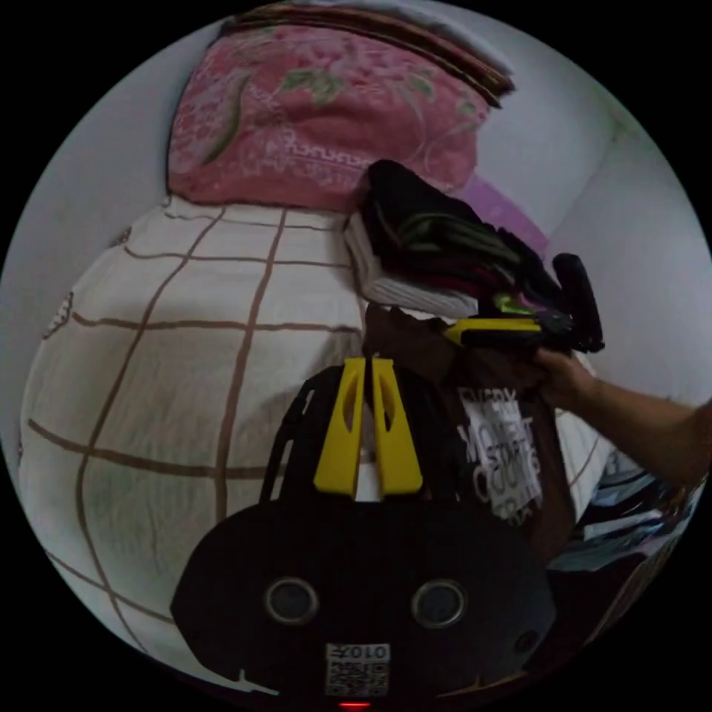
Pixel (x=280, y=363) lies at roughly 0.28 metres from the camera.
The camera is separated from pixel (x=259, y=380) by 0.26 metres.
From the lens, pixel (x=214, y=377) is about 0.23 metres away.
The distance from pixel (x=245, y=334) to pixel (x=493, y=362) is 0.53 metres.
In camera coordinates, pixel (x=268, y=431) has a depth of 0.22 metres.
